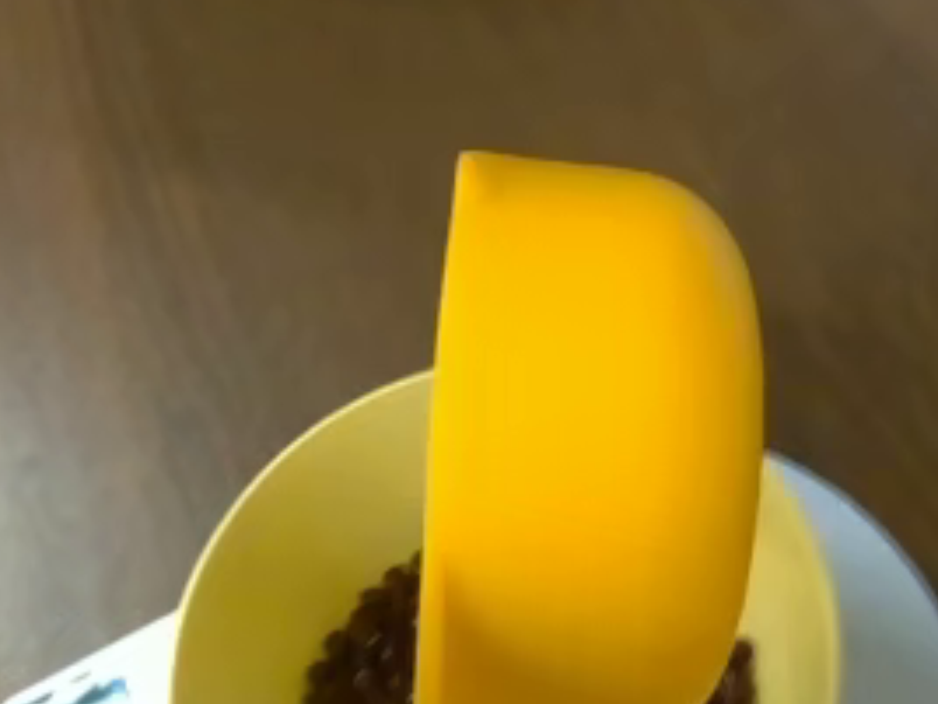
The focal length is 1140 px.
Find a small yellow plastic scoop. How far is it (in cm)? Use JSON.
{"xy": [593, 457], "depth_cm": 9.5}
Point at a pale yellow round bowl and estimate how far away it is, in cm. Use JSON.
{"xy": [327, 520], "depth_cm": 24.1}
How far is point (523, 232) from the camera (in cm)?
10.3
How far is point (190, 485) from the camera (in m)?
0.340
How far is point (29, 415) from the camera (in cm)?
37.0
